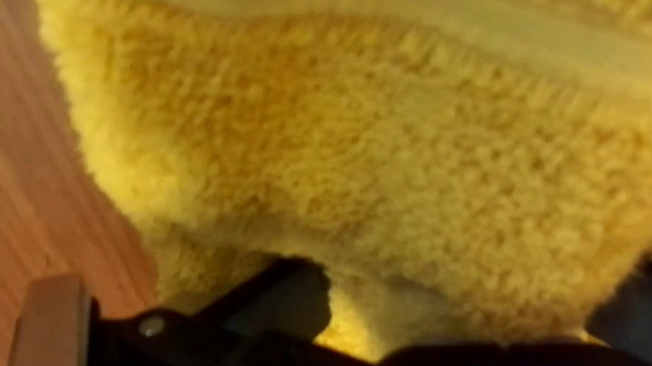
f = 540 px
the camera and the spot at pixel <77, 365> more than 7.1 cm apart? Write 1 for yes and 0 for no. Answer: 1
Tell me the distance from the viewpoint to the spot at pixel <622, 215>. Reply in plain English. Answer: It's about 9.2 cm away.
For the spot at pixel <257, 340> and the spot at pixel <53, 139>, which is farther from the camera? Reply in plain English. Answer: Probably the spot at pixel <53, 139>.
